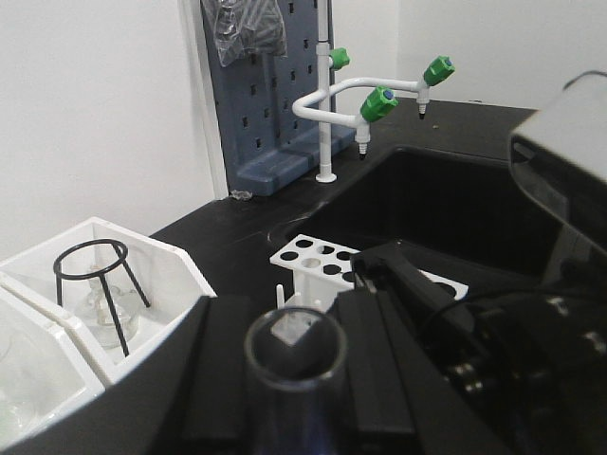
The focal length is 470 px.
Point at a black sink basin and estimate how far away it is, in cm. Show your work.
Location: (456, 206)
Edges: (421, 246), (436, 152)
Apparent size = sqrt((436 - 421)**2 + (246 - 152)**2) = 95 px
True size ~ 22.5 cm
Depth = focal length * true size / apparent size = 470 * 22.5 / 95 = 111.3 cm
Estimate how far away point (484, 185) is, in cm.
99.4
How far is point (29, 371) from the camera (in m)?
0.491
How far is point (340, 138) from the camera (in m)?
1.096
